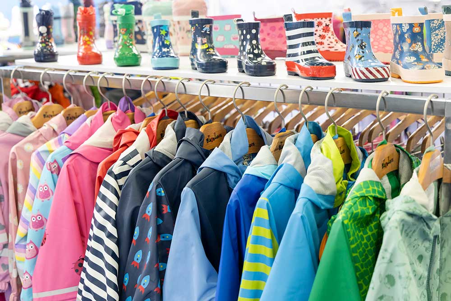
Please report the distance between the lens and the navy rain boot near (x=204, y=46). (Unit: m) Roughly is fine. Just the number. 1.80
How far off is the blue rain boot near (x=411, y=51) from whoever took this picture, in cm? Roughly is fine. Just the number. 155
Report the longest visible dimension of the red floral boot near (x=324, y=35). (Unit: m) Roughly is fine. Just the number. 0.18
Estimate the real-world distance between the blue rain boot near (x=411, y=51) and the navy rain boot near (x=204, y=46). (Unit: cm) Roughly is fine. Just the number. 52
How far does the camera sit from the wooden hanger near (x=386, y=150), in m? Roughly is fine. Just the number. 1.49
